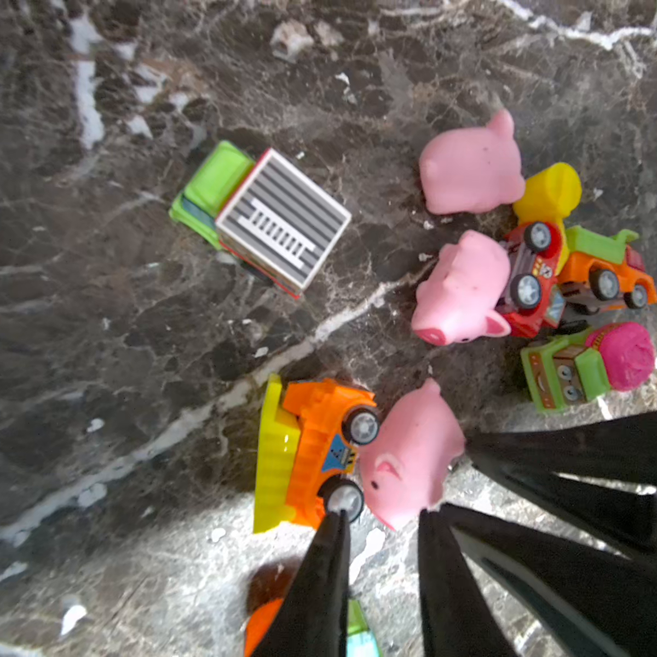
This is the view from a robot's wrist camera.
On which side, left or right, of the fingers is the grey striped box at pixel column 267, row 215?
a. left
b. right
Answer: a
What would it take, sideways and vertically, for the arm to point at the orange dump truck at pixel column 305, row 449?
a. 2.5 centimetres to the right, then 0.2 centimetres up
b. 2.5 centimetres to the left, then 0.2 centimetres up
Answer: b
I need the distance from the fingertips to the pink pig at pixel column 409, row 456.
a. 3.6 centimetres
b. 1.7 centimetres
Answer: a
